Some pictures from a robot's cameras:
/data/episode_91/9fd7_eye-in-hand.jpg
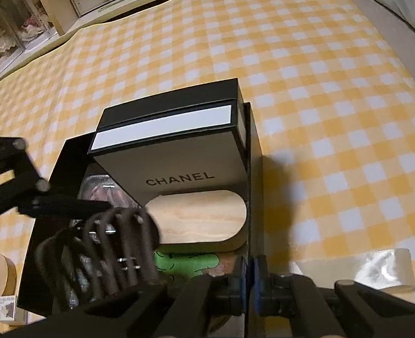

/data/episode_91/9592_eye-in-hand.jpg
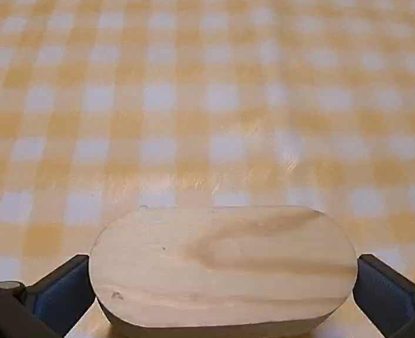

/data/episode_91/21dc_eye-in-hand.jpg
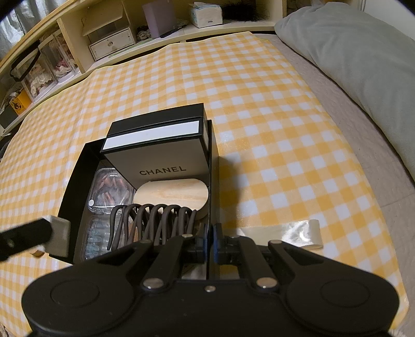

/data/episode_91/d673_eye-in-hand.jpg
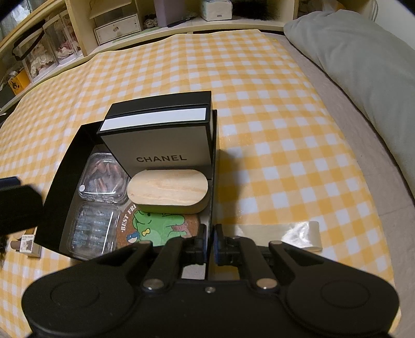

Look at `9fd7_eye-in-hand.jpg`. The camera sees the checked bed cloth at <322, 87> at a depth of 281 millimeters.
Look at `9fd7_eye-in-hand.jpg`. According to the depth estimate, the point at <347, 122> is 248 millimeters from the camera.
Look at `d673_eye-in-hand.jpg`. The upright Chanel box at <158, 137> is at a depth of 166 millimeters.
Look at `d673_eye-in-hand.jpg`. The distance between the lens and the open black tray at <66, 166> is 191 millimeters.
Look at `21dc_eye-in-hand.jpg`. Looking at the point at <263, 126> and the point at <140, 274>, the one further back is the point at <263, 126>.
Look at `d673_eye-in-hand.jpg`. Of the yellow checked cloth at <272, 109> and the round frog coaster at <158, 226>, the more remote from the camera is the yellow checked cloth.
